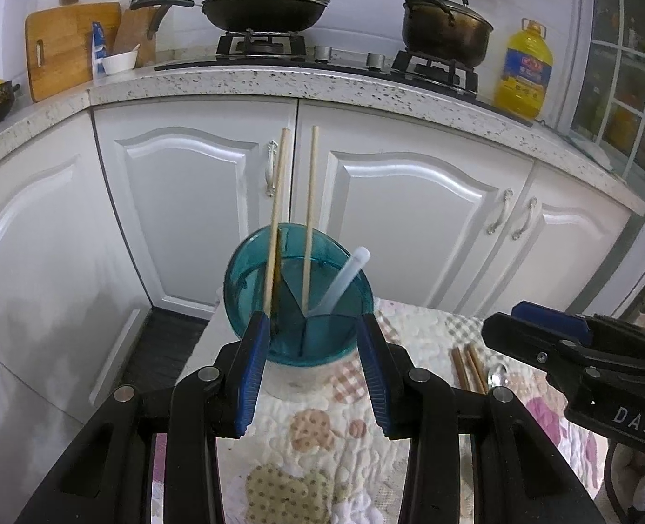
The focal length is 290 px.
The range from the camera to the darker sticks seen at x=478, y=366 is 31.6 cm.
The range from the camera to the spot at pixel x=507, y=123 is 34.9 cm.
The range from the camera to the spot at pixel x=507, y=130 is 35.7 cm.
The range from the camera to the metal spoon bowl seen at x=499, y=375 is 31.0 cm.
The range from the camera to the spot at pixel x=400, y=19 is 65.1 cm.
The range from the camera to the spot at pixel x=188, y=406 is 6.3 cm.
